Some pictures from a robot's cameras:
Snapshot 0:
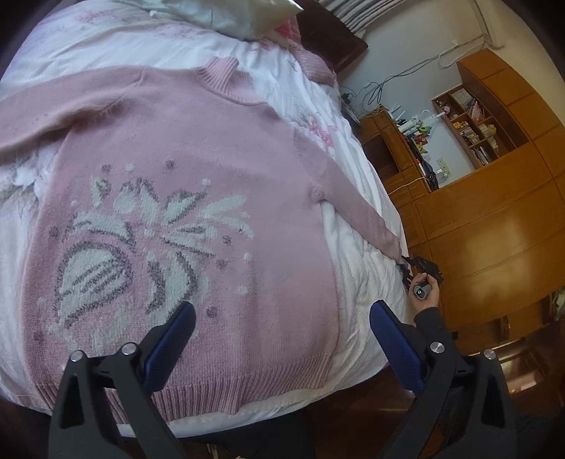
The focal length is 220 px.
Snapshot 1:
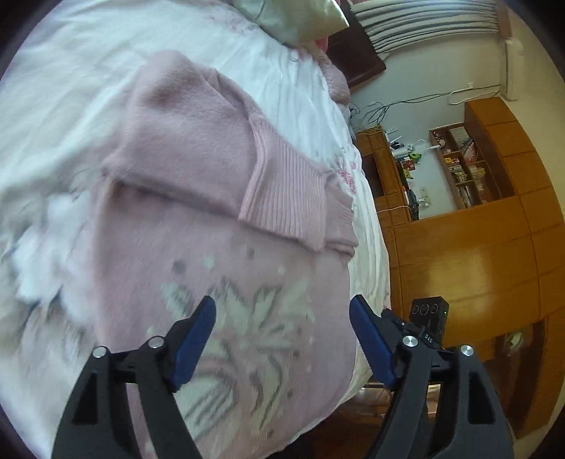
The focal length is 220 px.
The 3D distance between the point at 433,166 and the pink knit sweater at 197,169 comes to 292.0cm.
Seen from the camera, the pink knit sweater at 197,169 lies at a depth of 18.8cm.
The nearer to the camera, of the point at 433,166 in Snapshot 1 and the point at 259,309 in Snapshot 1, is the point at 259,309 in Snapshot 1.
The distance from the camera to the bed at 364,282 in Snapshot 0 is 45.3cm.
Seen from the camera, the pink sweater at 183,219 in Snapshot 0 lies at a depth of 23.1cm.
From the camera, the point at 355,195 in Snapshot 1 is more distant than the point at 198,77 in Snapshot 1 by 44.3cm.
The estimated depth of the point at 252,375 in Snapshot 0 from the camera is 22.4cm.
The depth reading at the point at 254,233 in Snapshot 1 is 23.7cm.
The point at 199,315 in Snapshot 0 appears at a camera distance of 20.5cm.
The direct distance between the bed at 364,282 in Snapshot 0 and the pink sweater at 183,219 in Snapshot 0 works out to 39.0cm.
